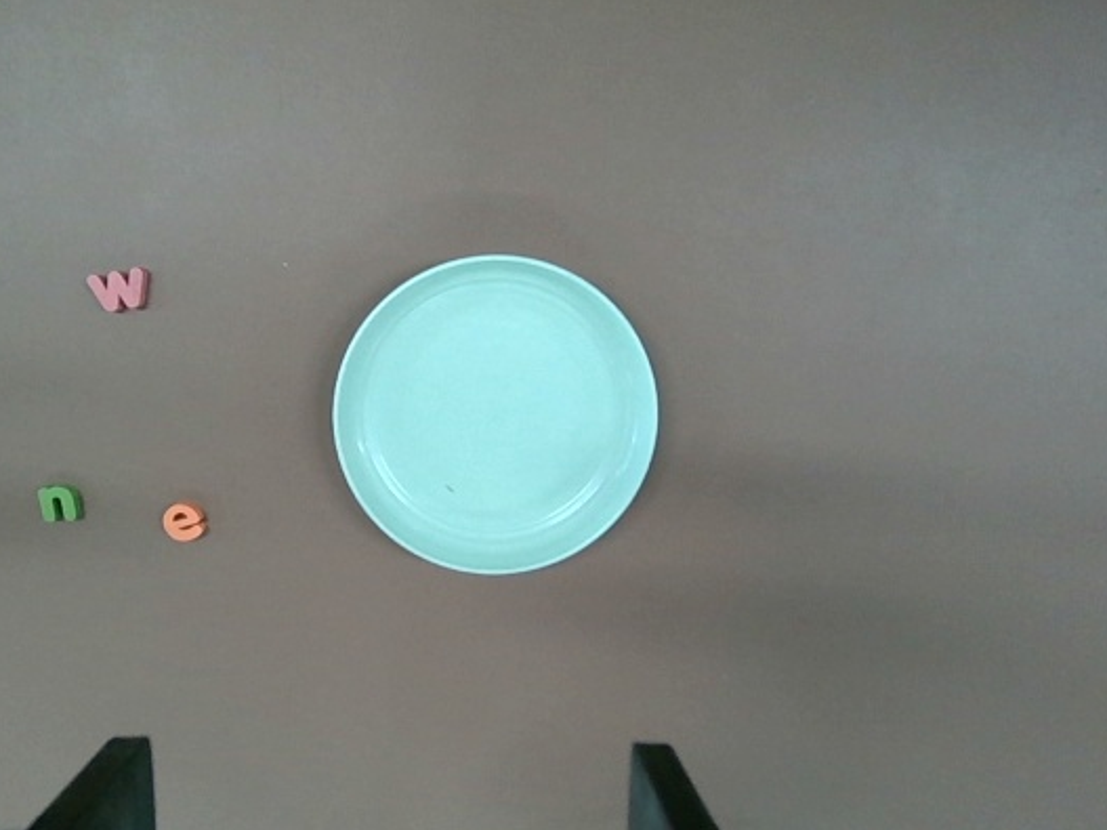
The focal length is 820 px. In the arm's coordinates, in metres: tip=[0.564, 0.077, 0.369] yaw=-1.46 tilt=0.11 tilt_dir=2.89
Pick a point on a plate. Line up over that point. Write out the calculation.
Plate: at (496, 410)
Going straight down, the gripper lands at: (451, 436)
Gap right in the image ≈ 0.029 m
Gap up in the image ≈ 0.016 m
Image right, in the arm's axes = (cos(yaw), sin(yaw)) = (cos(-1.46), sin(-1.46)) = (0.111, -0.994)
Image up, in the arm's axes = (-sin(yaw), cos(yaw)) = (0.994, 0.111)
Move = gap right · image right + gap up · image up = 0.029 · (0.111, -0.994) + 0.016 · (0.994, 0.111) = (0.019, -0.027) m
Target = tip + move = (0.564, 0.077) + (0.019, -0.027) = (0.583, 0.050) m
Distance to move = √(0.019² + (-0.027)²) = 0.033 m
Already lined up (within 0.02 m)? 0.033 ≥ 0.02, so no
